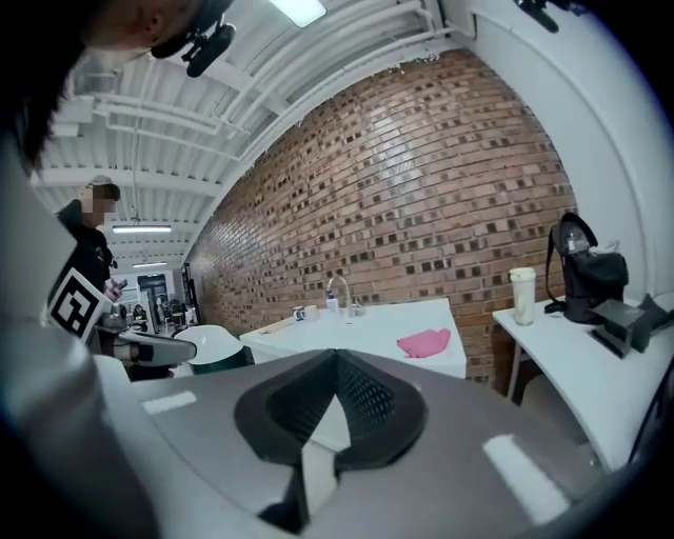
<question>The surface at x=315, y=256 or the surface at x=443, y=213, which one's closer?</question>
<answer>The surface at x=443, y=213</answer>
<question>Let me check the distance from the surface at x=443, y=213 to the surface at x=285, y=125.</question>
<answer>155.8 cm</answer>
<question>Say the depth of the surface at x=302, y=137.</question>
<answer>108.7 cm</answer>
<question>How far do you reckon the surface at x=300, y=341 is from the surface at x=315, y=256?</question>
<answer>60.9 cm</answer>
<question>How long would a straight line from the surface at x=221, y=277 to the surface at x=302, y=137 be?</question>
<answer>213.6 cm</answer>
